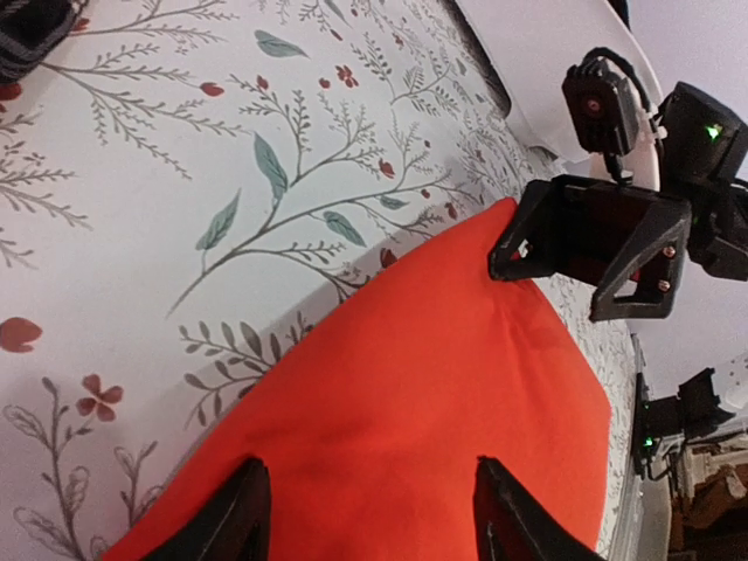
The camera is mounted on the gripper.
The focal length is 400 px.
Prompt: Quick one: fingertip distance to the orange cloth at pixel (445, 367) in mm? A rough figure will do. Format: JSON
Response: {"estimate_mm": 76}

